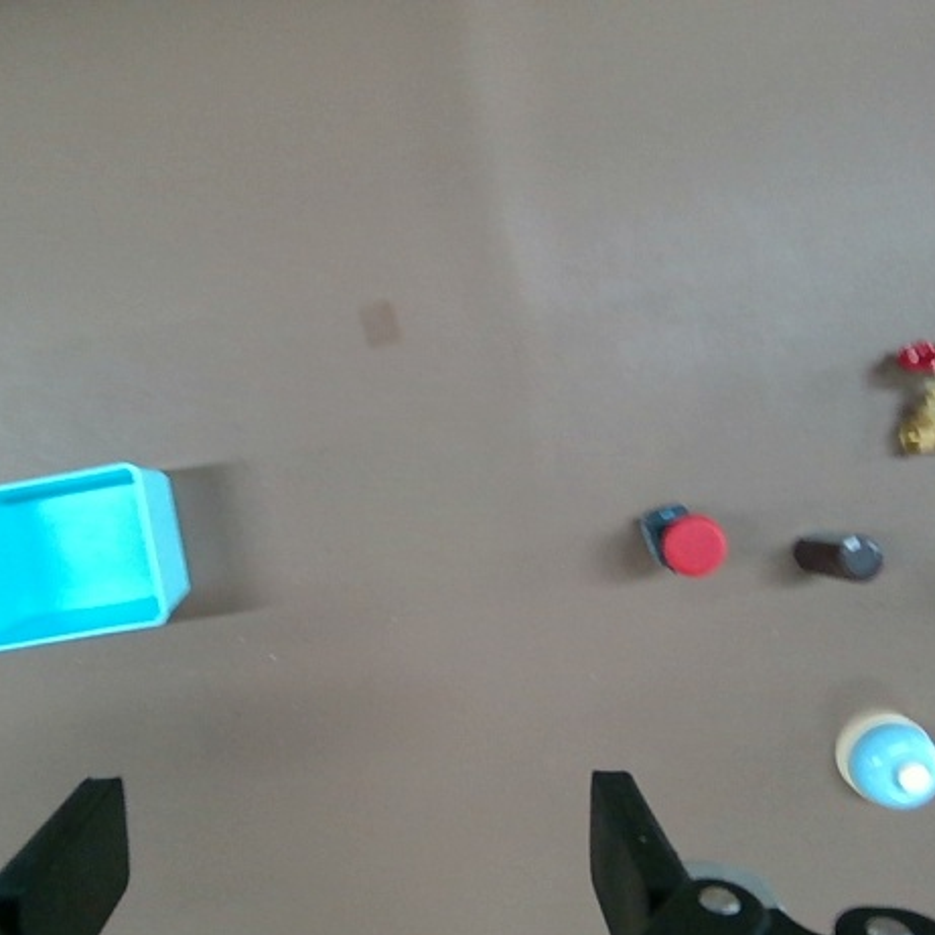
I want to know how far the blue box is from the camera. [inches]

Approximately 23.0 inches.

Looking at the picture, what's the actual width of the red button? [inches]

roughly 1.6 inches

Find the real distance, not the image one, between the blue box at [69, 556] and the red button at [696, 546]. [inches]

Straight line: 17.4 inches.

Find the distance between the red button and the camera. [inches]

The camera is 19.1 inches from the red button.

